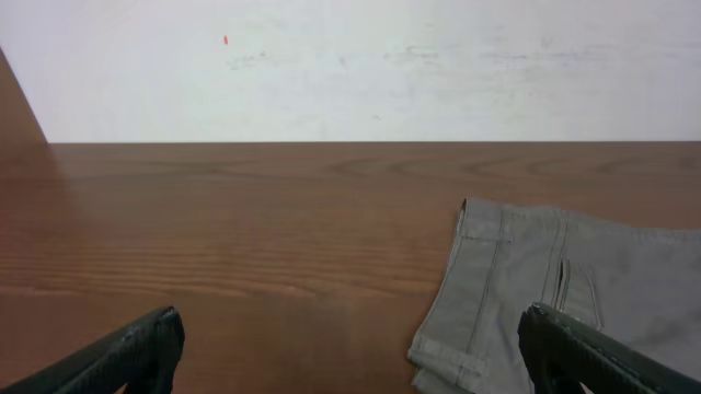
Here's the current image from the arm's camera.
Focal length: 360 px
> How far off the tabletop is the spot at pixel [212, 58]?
About 137 millimetres
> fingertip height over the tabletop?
About 164 millimetres
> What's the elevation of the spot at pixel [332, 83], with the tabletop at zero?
About 98 millimetres
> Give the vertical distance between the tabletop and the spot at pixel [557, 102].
About 67 millimetres
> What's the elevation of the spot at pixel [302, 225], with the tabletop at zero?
About 0 millimetres
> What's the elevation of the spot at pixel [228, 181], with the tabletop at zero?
About 0 millimetres
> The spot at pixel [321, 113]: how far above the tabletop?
About 51 millimetres
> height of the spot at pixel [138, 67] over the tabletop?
About 126 millimetres
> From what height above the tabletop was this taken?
About 244 millimetres
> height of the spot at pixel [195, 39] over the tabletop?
About 164 millimetres
